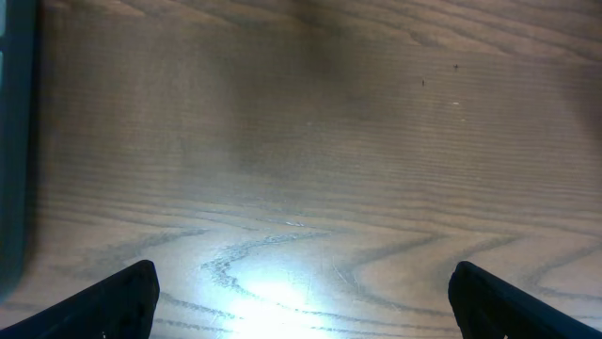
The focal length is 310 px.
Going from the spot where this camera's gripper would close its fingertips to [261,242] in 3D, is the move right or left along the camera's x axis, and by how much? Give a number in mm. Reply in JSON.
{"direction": "left", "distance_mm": 37}

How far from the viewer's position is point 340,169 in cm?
28.3

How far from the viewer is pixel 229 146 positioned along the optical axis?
10.64 inches

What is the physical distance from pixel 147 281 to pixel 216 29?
24.0 cm

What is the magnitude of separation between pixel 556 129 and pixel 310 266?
28.7 centimetres

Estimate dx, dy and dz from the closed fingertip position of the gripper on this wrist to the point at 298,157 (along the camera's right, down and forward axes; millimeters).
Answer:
(-3, -45, 183)

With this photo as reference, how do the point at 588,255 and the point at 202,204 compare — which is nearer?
the point at 202,204

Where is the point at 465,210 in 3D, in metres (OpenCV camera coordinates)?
(0.159, 0.039, 0.299)

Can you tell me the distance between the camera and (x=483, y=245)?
0.987ft

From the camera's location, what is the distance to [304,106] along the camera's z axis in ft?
0.92

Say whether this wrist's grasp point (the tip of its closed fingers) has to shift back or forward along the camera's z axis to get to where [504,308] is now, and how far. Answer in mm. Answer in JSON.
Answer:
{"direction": "back", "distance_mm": 26}

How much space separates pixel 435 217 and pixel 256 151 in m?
0.18

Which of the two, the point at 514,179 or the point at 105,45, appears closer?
the point at 105,45

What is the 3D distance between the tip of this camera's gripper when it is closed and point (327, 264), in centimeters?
19.5

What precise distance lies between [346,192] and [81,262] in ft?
0.77

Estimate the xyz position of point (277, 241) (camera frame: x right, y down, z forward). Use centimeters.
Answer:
(-2.3, 6.4, 27.5)

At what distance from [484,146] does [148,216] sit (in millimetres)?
322

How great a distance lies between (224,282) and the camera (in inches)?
10.61

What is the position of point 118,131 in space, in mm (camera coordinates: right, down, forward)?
(-158, -33, 258)

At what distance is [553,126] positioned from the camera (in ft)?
1.02

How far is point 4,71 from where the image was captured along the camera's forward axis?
220 millimetres

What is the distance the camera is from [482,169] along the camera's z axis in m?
0.30

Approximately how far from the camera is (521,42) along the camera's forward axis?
0.31 meters

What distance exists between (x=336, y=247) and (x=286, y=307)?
0.232 feet

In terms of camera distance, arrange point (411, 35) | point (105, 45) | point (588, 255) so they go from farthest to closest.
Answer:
1. point (588, 255)
2. point (411, 35)
3. point (105, 45)

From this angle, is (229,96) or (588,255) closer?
(229,96)

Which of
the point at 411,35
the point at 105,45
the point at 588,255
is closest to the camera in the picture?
the point at 105,45
